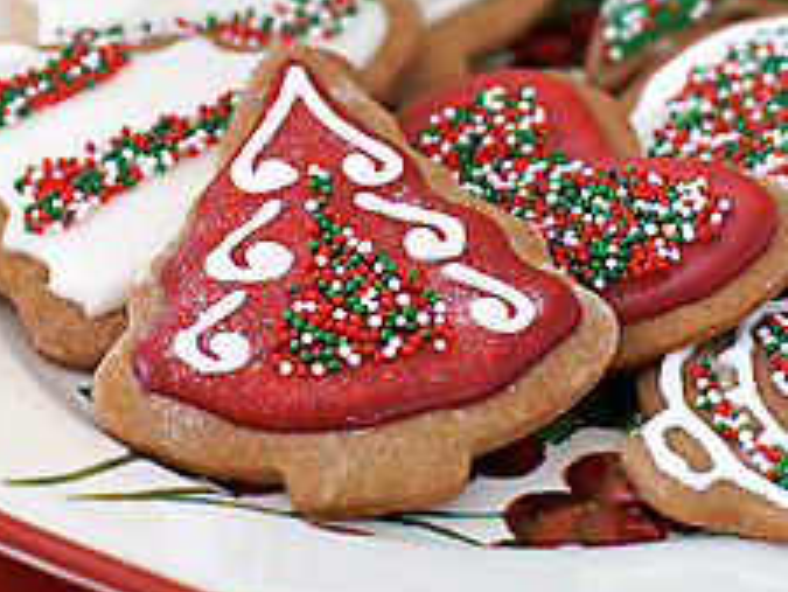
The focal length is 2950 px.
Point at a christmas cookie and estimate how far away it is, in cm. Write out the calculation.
Pixel: (344, 313)
Opposite edges: (138, 281), (611, 355)
Span in the image = √((611 - 138)² + (355 - 281)²) = 479 px
Actual span ≈ 6.5 cm
Depth = focal length · actual span / span in the image = 2950 · 6.5 / 479 = 40.0 cm
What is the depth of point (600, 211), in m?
0.42
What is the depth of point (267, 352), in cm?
40.1
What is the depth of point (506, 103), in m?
0.44
